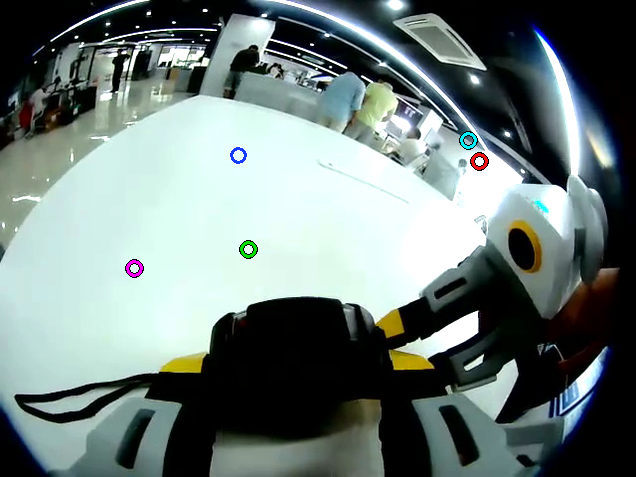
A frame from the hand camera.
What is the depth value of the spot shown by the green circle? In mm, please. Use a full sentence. In this image, the depth of the spot shown by the green circle is roughly 187 millimeters.
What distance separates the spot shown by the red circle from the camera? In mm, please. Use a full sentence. Measured from the camera, the spot shown by the red circle is 3554 millimeters away.
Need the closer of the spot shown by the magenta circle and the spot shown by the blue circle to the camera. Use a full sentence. Checking the spot shown by the magenta circle against the spot shown by the blue circle, the one with less depth is the spot shown by the magenta circle.
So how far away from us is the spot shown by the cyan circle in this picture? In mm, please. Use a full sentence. From the viewpoint of this photo, the spot shown by the cyan circle is 3708 millimeters away.
